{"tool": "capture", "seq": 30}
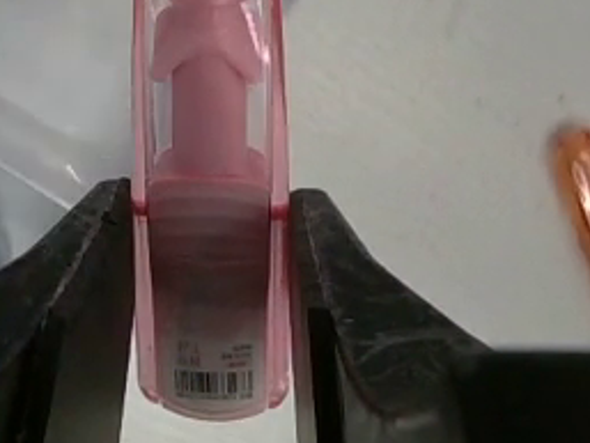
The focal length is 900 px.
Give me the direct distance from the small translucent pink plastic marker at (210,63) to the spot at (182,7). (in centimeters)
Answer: Roughly 0.9 cm.
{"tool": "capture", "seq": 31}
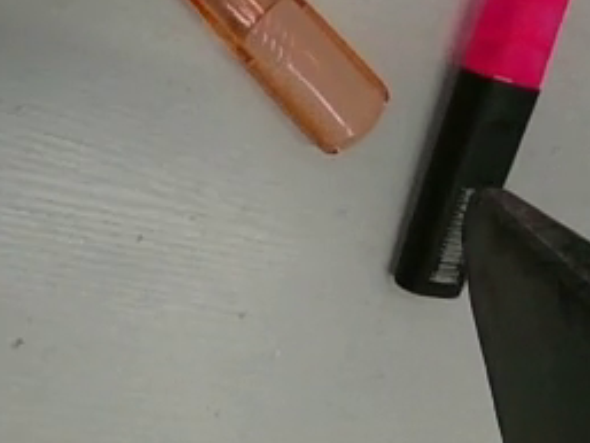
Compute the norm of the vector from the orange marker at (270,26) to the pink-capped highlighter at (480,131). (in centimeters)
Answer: Roughly 7.6 cm.
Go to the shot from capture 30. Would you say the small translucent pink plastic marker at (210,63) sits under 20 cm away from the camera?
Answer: Yes.
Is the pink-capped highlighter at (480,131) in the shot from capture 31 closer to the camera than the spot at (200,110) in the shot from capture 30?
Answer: No.
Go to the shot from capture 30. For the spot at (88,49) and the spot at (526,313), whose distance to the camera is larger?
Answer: The spot at (526,313).
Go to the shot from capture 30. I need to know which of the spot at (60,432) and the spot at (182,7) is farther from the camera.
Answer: The spot at (182,7).
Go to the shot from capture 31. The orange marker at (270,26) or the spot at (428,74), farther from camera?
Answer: The spot at (428,74).
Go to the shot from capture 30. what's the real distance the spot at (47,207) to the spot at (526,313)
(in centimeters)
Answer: Roughly 18.3 cm.
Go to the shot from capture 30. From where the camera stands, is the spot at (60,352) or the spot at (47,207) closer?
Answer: The spot at (60,352).
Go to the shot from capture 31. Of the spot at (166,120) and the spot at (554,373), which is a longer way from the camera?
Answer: The spot at (166,120).
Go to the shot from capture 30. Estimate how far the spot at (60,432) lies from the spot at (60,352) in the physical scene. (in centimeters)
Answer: Roughly 0.8 cm.
